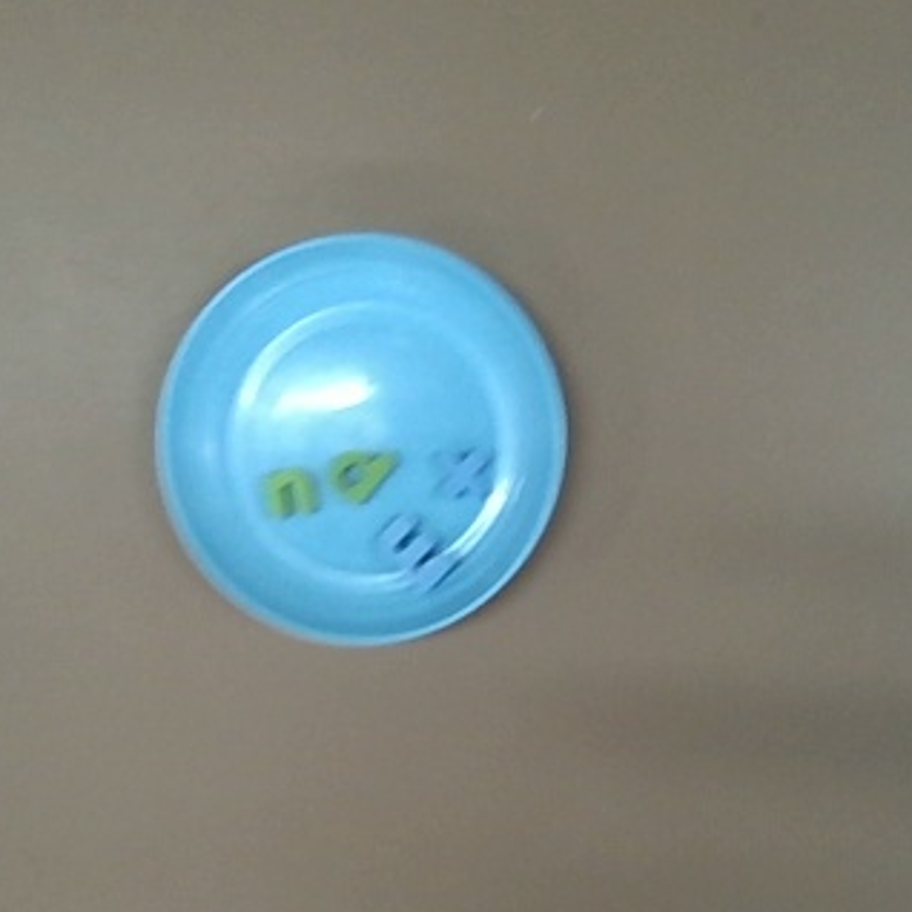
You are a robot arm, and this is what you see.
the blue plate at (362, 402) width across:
0.20 m.
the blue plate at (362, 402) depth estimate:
0.56 m.
